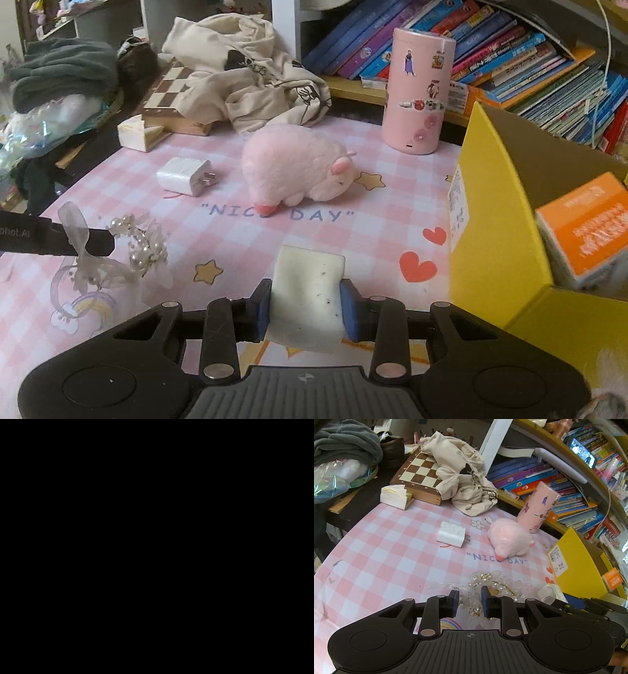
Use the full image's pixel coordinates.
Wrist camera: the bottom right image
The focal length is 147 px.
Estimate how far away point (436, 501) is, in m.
0.35
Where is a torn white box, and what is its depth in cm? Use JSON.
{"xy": [394, 496], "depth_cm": 28.7}
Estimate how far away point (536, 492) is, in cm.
39.0
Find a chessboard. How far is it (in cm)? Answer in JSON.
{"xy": [416, 474], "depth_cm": 32.3}
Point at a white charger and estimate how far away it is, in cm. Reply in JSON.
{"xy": [451, 535], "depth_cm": 27.2}
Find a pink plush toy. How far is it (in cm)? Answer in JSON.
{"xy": [508, 538], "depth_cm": 27.7}
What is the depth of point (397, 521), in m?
0.28
